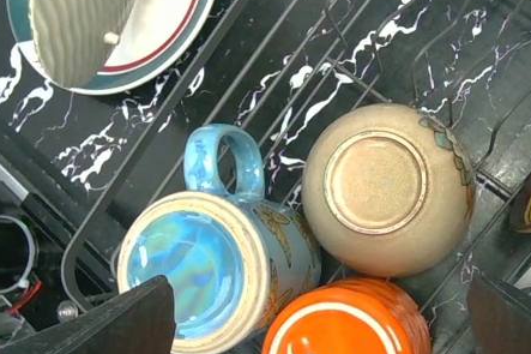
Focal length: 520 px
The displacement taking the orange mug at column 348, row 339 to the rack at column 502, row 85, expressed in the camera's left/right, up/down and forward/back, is 4.4 inches right, 6.0 inches up and 3.7 inches forward.
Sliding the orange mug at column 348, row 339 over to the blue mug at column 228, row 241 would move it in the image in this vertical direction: up.
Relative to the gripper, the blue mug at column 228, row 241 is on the left.
